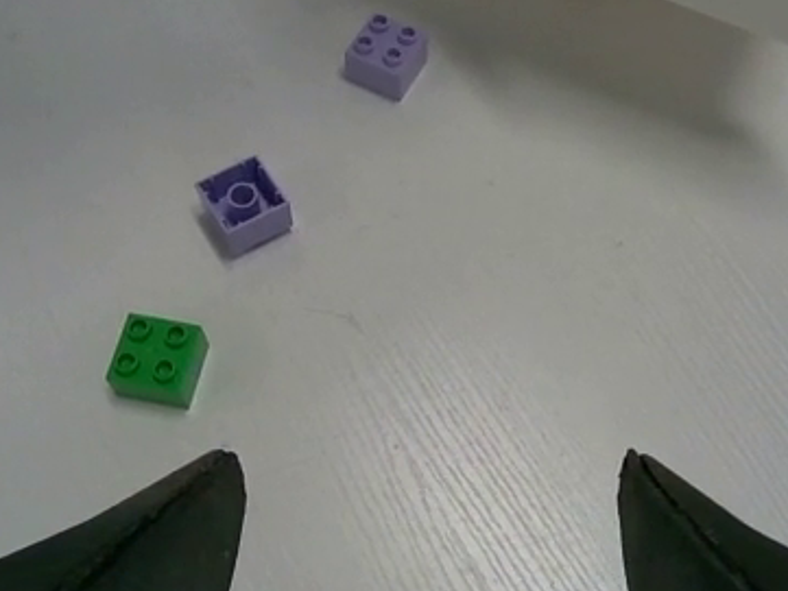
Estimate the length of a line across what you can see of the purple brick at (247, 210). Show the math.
Real size ≈ 3.8 cm
Endpoints: (227, 170), (263, 242)
Size in pixels = √((263 - 227)² + (242 - 170)²) = 80 px
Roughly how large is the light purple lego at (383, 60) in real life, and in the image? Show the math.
Real size ≈ 3.4 cm
Endpoints: (370, 88), (401, 25)
Size in pixels = √((401 - 370)² + (88 - 25)²) = 70 px
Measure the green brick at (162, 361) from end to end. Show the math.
Real size ≈ 3.4 cm
Endpoints: (116, 352), (199, 369)
Size in pixels = √((199 - 116)² + (369 - 352)²) = 85 px
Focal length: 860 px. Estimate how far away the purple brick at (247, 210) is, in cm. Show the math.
Distance = focal length · real size / size in pixels = 860 · 3.8 / 80 = 40.9 cm
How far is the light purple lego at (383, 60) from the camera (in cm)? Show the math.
Distance = focal length · real size / size in pixels = 860 · 3.4 / 70 = 41.8 cm
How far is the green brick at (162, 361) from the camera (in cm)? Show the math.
Distance = focal length · real size / size in pixels = 860 · 3.4 / 85 = 34.4 cm
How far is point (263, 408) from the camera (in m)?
0.370
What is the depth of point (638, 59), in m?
0.462
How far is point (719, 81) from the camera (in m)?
0.461
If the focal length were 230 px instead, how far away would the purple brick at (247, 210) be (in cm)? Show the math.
Distance = focal length · real size / size in pixels = 230 · 3.8 / 80 = 10.9 cm
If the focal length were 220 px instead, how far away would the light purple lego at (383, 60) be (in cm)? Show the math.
Distance = focal length · real size / size in pixels = 220 · 3.4 / 70 = 10.7 cm
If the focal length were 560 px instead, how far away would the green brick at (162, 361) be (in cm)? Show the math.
Distance = focal length · real size / size in pixels = 560 · 3.4 / 85 = 22.4 cm
